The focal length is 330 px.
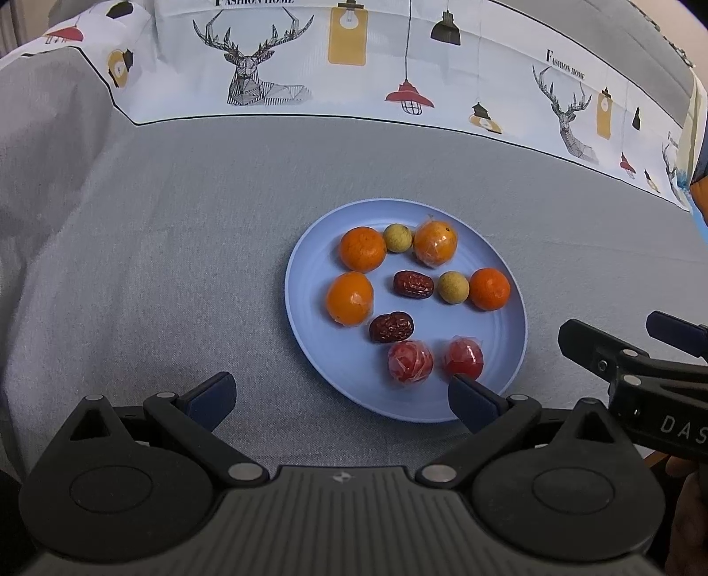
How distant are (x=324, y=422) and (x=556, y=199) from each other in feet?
1.44

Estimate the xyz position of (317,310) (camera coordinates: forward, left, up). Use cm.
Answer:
(24.5, 2.0, -1.1)

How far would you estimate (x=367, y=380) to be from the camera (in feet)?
0.73

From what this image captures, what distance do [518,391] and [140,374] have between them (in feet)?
0.97

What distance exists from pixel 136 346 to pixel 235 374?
0.271 feet

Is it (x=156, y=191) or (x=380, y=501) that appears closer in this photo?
(x=380, y=501)

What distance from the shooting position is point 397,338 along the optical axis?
0.769 feet

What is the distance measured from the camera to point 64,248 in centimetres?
23.6

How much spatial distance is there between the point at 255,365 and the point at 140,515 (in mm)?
183

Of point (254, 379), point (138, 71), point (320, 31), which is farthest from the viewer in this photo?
point (320, 31)

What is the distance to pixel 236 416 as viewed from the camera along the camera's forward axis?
201 mm

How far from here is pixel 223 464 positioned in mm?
62

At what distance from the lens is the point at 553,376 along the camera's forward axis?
0.823 feet

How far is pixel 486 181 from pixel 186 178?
0.36 metres

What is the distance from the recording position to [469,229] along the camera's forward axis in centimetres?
29.1

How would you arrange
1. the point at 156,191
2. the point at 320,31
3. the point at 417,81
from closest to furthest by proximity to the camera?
the point at 156,191
the point at 320,31
the point at 417,81

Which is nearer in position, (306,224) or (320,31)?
(306,224)

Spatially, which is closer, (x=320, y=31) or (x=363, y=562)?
(x=363, y=562)

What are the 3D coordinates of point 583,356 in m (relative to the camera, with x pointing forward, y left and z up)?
(0.125, -0.114, -0.029)

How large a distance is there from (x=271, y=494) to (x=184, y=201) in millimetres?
306

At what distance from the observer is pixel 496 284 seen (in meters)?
0.25

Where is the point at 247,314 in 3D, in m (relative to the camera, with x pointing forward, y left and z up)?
(0.241, 0.074, -0.014)

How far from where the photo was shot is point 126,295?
0.749 feet
